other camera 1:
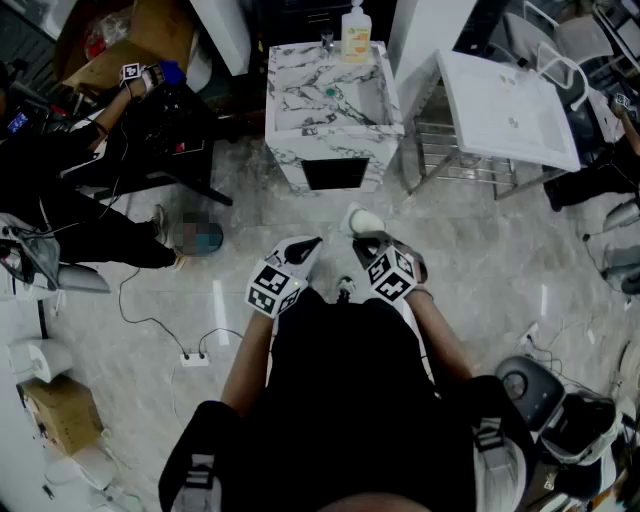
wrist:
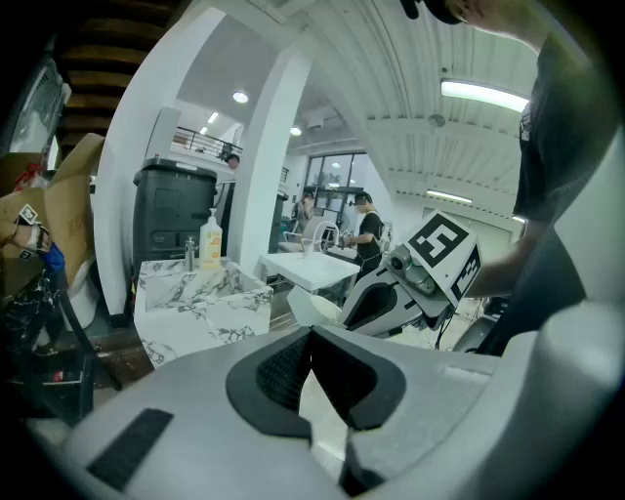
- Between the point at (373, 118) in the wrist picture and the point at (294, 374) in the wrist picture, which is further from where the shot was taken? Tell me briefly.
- It would be the point at (373, 118) in the wrist picture.
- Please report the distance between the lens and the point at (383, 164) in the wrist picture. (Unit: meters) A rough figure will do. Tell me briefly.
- Looks like 2.8 meters.
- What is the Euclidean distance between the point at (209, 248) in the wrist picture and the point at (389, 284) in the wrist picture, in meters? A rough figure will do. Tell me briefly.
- About 0.7 meters, straight-line.
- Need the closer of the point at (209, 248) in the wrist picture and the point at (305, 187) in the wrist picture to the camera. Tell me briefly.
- The point at (209, 248) in the wrist picture is closer.
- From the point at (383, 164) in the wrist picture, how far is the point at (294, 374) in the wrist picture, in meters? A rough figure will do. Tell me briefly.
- approx 3.8 meters
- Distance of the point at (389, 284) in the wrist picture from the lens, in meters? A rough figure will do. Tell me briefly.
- The point at (389, 284) in the wrist picture sits about 0.2 meters away.
